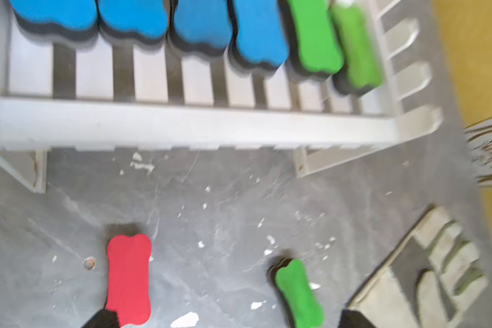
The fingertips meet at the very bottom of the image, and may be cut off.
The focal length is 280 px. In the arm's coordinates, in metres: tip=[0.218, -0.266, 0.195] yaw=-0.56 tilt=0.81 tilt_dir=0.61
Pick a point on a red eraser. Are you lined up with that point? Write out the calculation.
Red eraser: pixel (130, 250)
Going straight down, the gripper lands at: (149, 276)
Offset right in the picture: about -0.018 m
Offset up in the picture: about 0.021 m
Picture right, in the arm's axes = (cos(yaw), sin(yaw)) = (cos(-0.56), sin(-0.56)) = (0.847, -0.531)
Picture up, in the arm's axes = (-sin(yaw), cos(yaw)) = (0.531, 0.847)
Move = offset right * picture right + offset up * picture up = -0.018 * (0.847, -0.531) + 0.021 * (0.531, 0.847) = (-0.004, 0.027) m
Goal = tip + move = (0.218, -0.266) + (-0.004, 0.027) = (0.214, -0.239) m
Distance to move = sqrt((-0.004)^2 + 0.027^2) = 0.027 m
Lined up (within 0.02 m)? 0.027 >= 0.02, so no
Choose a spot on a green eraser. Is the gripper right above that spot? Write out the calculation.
Green eraser: pixel (359, 76)
Going straight down, the gripper lands at: (149, 276)
Offset right in the picture: about 0.131 m
Offset up in the picture: about 0.143 m
Picture right, in the arm's axes = (cos(yaw), sin(yaw)) = (cos(-0.56), sin(-0.56)) = (0.847, -0.531)
Picture up, in the arm's axes = (-sin(yaw), cos(yaw)) = (0.531, 0.847)
Move = offset right * picture right + offset up * picture up = 0.131 * (0.847, -0.531) + 0.143 * (0.531, 0.847) = (0.187, 0.052) m
Goal = tip + move = (0.218, -0.266) + (0.187, 0.052) = (0.405, -0.214) m
Distance to move = sqrt(0.187^2 + 0.052^2) = 0.194 m
Lined up (within 0.02 m)? 0.194 >= 0.02, so no
